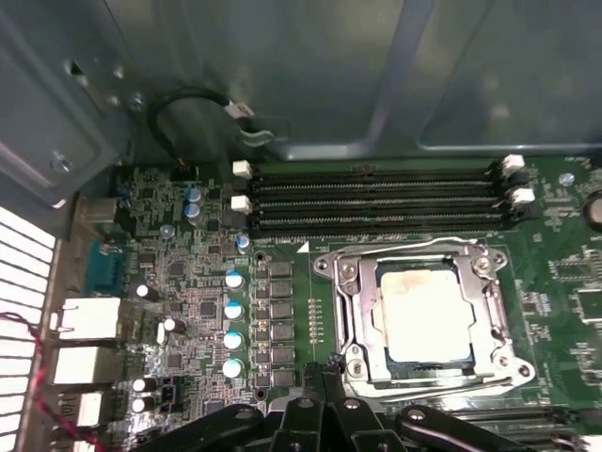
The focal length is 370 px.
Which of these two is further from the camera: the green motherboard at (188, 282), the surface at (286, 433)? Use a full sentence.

In terms of distance to the camera, between the green motherboard at (188, 282) and the surface at (286, 433) the larger belongs to the green motherboard at (188, 282).

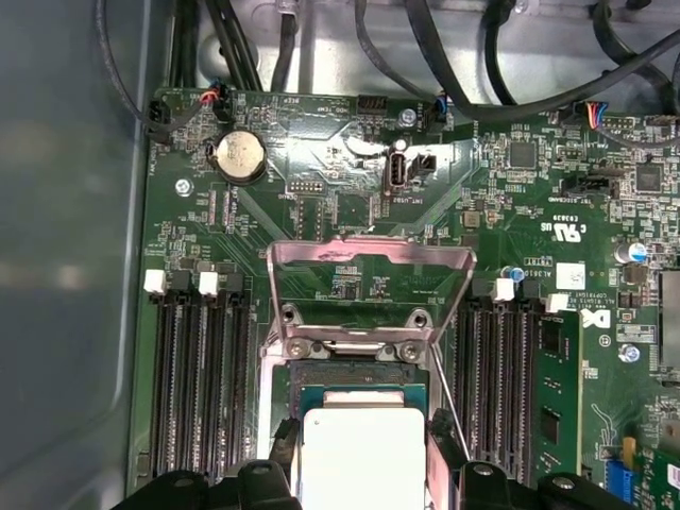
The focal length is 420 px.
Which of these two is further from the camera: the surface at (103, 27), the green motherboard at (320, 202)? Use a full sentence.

In terms of distance to the camera, between the surface at (103, 27) and the green motherboard at (320, 202) the larger belongs to the green motherboard at (320, 202).

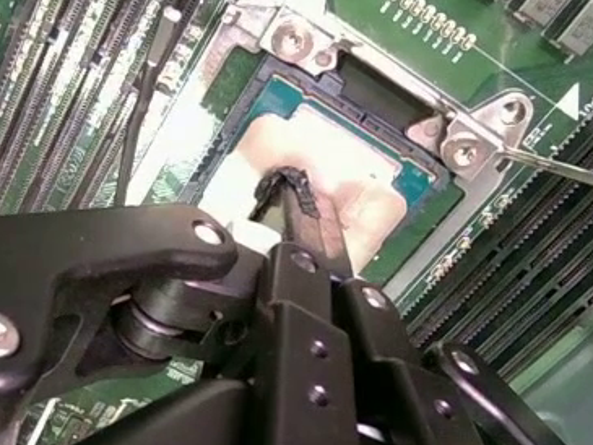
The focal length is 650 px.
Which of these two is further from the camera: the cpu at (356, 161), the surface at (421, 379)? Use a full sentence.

In terms of distance to the camera, between the cpu at (356, 161) and the surface at (421, 379) the larger belongs to the cpu at (356, 161).

